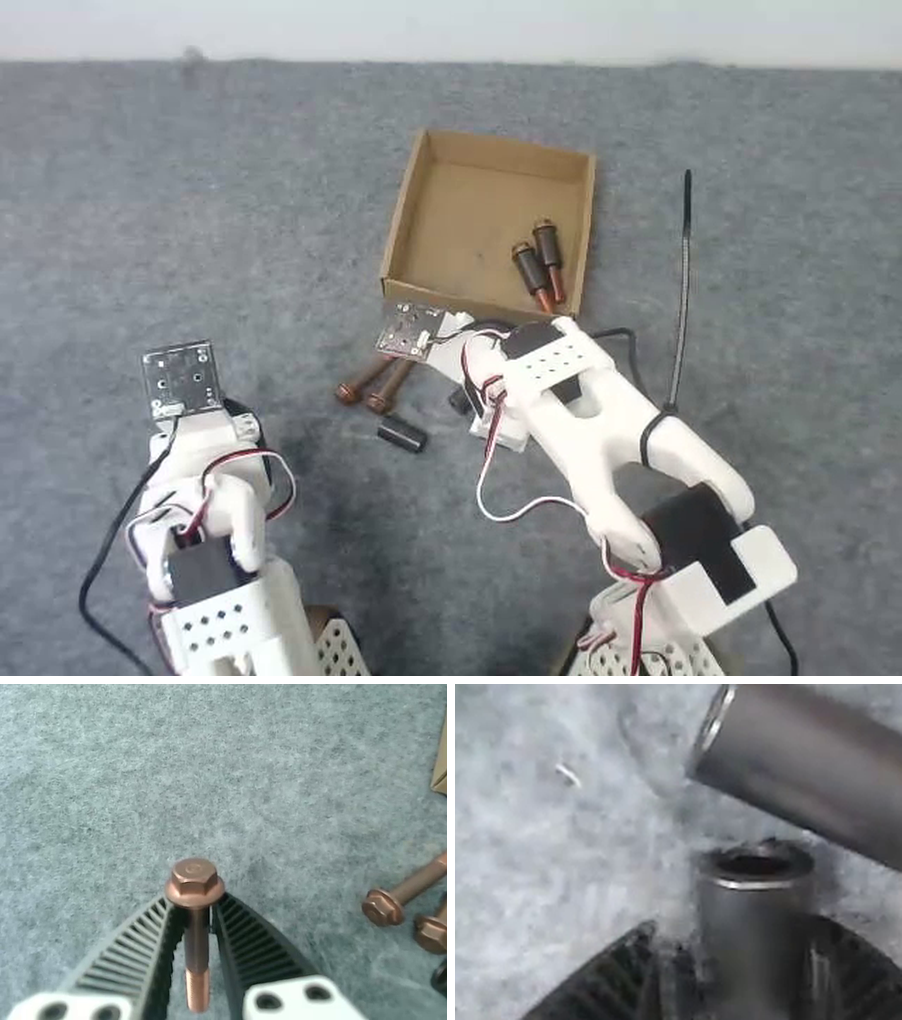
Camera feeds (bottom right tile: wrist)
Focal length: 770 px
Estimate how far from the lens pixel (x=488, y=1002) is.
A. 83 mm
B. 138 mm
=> B. 138 mm
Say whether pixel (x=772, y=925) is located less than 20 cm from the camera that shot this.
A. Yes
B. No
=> A. Yes
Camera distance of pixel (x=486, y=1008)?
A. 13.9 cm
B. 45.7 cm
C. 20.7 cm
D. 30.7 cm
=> A. 13.9 cm
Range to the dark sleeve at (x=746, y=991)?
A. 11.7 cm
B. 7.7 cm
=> A. 11.7 cm
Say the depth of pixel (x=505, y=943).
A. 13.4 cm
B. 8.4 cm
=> A. 13.4 cm
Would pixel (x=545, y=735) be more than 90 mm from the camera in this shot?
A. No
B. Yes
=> B. Yes
